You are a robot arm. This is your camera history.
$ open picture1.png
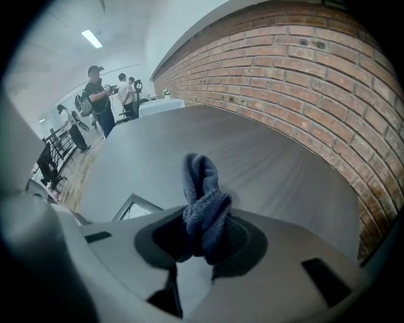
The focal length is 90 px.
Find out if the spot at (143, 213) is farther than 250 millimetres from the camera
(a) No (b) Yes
a
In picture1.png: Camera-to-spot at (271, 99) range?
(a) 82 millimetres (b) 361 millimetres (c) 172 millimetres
b
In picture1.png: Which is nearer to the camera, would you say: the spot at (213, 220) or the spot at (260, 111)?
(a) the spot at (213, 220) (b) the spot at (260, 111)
a
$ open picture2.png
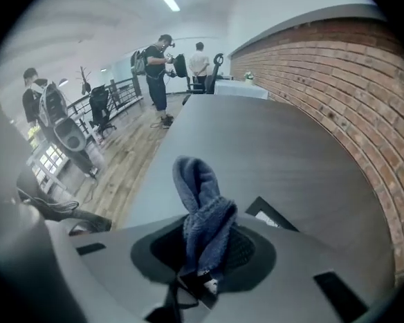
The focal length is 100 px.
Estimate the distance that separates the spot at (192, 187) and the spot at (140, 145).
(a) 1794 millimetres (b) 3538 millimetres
a
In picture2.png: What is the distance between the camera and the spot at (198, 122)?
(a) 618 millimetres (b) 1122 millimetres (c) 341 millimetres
c
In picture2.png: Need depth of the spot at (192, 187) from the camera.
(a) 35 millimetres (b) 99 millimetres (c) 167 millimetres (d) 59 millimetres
b
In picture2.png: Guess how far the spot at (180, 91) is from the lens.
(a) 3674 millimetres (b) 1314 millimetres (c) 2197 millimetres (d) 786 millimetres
a
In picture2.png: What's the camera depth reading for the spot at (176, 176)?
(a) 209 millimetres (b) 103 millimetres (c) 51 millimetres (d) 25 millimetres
b
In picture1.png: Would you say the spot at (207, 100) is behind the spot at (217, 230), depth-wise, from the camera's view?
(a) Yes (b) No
a
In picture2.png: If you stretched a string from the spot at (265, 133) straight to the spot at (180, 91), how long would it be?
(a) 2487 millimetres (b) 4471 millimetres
b
